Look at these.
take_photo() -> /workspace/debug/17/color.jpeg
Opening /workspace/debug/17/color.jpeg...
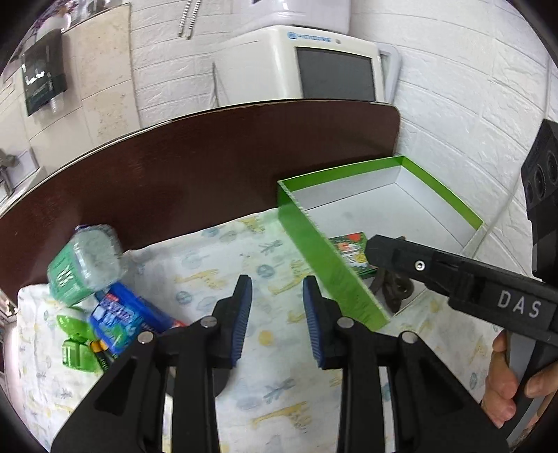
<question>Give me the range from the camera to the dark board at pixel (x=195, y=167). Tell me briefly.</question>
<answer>Depth: 20.2 cm.</answer>
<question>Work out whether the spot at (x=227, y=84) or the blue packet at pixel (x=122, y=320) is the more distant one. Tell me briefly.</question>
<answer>The spot at (x=227, y=84) is deeper.</answer>
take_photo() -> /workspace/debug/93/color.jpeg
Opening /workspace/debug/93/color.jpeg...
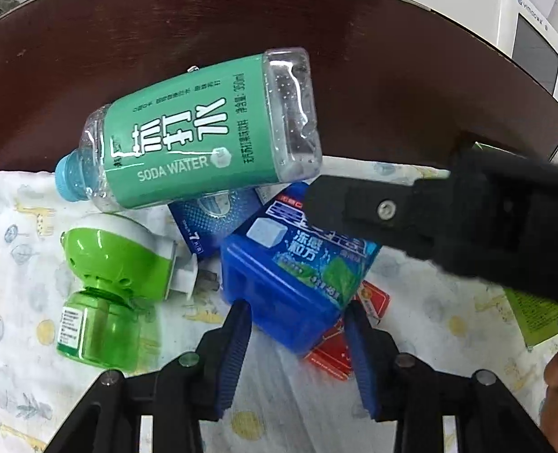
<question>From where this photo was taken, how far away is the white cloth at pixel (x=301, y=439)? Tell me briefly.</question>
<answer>The camera is 11.5 cm from the white cloth at pixel (x=301, y=439).</answer>
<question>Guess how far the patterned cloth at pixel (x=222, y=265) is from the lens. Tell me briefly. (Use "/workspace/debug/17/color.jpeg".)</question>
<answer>Somewhere near 25.2 cm.</answer>
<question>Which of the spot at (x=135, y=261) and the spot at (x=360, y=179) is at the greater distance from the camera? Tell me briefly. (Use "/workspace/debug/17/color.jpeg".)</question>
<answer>The spot at (x=360, y=179) is the more distant one.</answer>
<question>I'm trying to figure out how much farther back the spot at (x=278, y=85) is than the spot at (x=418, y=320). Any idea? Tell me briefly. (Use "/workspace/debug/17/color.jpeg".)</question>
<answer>By about 3.0 cm.</answer>
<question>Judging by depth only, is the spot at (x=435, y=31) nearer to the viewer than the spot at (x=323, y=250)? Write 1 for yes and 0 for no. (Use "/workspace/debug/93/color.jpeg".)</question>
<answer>0</answer>
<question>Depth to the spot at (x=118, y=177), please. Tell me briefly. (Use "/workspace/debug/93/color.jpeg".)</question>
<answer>The spot at (x=118, y=177) sits about 10.1 cm away.</answer>
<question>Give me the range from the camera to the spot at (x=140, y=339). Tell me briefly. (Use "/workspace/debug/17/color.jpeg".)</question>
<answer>Estimated at 6.0 cm.</answer>
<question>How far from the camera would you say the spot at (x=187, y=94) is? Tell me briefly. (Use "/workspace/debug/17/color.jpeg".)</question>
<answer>The spot at (x=187, y=94) sits about 52.6 cm away.</answer>
